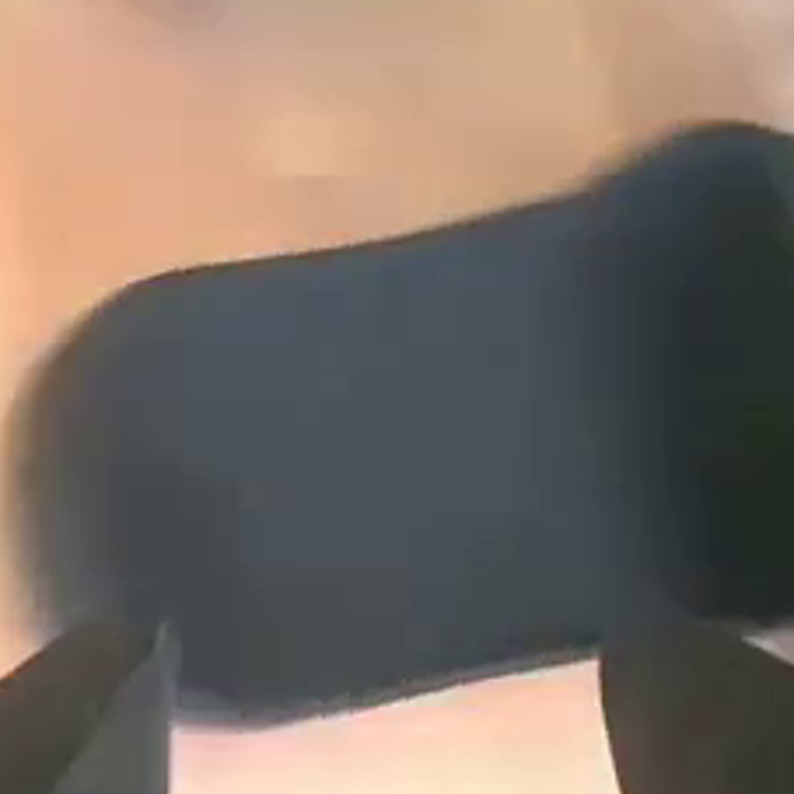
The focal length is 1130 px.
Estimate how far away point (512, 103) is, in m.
0.238
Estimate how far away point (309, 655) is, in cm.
19.6
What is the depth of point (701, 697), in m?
0.084
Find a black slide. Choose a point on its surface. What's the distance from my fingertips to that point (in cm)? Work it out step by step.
Where the fingertips would meet: at (401, 657), depth ≈ 10.9 cm
Black slide: at (400, 449), depth ≈ 21.1 cm
Ahead = object depth - fingertip depth = 21.1 - 10.9 = 10.2 cm
Right of the fingertips ≈ 1.0 cm
Down from the fingertips ≈ -2.1 cm
Straight-line distance = √(ahead² + right² + down²) = √(10.2² + 1.0² + (-2.1)²) = 10.5 cm
